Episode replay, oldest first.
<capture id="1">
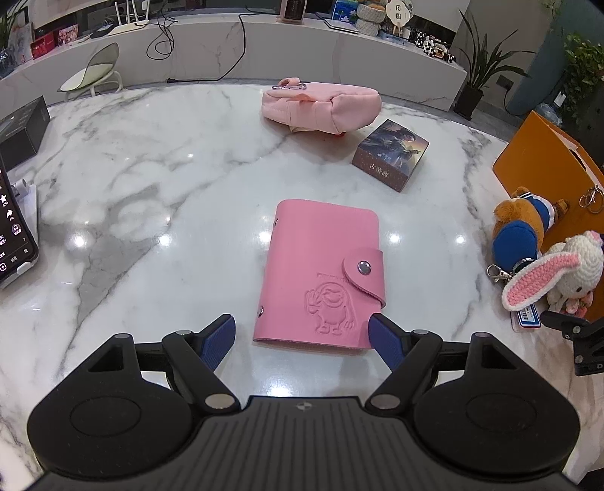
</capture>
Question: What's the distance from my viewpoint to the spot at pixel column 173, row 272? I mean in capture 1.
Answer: 178 mm

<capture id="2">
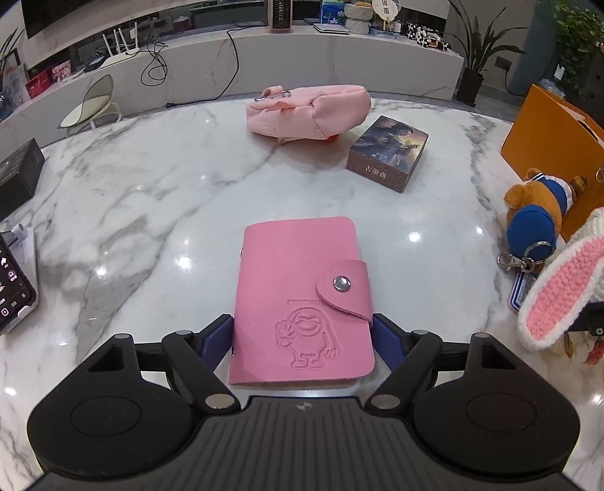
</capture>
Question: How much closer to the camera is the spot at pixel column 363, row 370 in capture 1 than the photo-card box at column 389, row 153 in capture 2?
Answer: 66 mm

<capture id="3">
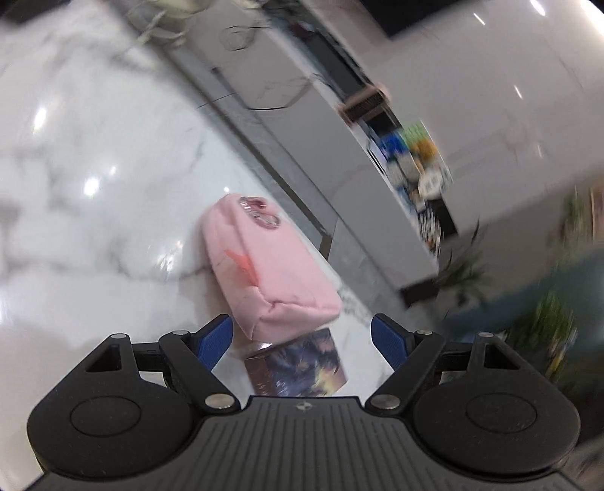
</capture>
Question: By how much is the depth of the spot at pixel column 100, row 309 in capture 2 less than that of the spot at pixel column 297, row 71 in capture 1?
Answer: 1001 mm

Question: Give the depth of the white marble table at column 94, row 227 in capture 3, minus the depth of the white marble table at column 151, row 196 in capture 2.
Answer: -84 mm

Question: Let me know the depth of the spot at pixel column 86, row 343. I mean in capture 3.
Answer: 114 mm

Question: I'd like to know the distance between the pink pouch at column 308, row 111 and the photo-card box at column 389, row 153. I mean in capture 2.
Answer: 82 mm

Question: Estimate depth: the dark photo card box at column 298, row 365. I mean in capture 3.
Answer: 205 mm

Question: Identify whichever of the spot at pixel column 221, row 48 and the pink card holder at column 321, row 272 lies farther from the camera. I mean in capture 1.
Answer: The spot at pixel column 221, row 48

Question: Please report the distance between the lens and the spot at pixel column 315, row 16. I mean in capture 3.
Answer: 1016 mm

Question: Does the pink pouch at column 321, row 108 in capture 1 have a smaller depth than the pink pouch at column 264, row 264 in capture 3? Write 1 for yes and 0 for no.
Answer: 0

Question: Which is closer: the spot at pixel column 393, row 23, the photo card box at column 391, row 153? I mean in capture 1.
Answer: The photo card box at column 391, row 153

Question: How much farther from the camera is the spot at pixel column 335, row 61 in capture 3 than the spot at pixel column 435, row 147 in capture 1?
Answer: 854 mm

